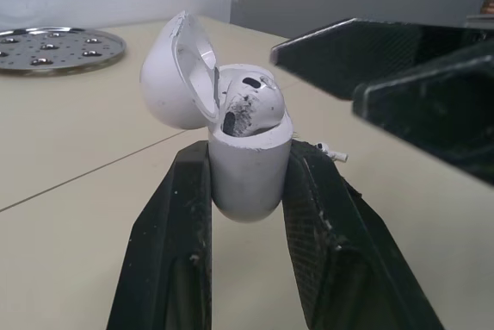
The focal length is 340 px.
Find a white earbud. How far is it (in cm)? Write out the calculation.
Pixel: (254, 102)
Edge pixels: (225, 100), (284, 111)
Size in pixels = sqrt((284 - 225)^2 + (111 - 100)^2) = 60 px
Physical size: about 1.4 cm
Depth = focal length * physical size / size in pixels = 340 * 1.4 / 60 = 7.9 cm
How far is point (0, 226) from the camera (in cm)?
17.2
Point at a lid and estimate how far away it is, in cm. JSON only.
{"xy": [188, 54], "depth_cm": 7.6}
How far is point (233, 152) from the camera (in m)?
0.073
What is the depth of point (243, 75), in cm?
7.9
